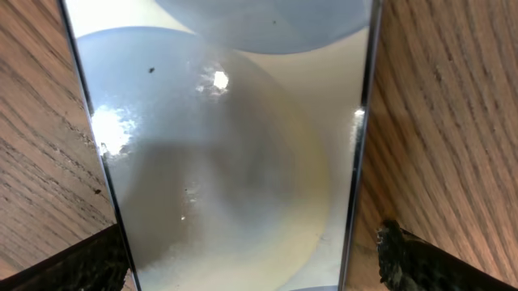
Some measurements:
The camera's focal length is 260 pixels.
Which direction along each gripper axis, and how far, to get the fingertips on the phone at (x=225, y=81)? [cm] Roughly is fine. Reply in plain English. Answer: For the tool tip to get to the phone at (x=225, y=81), move it 1cm left, 6cm up and 0cm forward.
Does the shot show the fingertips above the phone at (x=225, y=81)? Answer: No.
